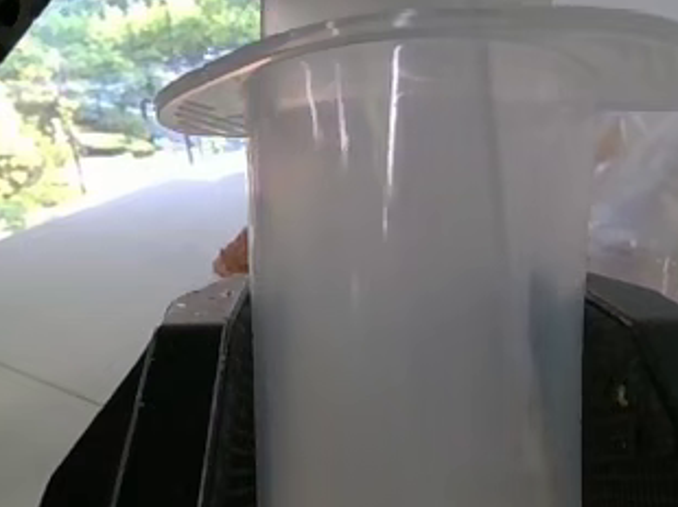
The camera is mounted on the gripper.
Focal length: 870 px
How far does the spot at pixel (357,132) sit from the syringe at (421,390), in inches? Approximately 0.9 inches.
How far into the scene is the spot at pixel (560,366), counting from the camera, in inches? It's 3.2 inches away.
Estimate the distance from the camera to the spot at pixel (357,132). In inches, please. It's 3.1 inches away.
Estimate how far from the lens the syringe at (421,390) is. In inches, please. 3.1 inches, roughly.
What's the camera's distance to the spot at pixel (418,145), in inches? It's 3.0 inches away.
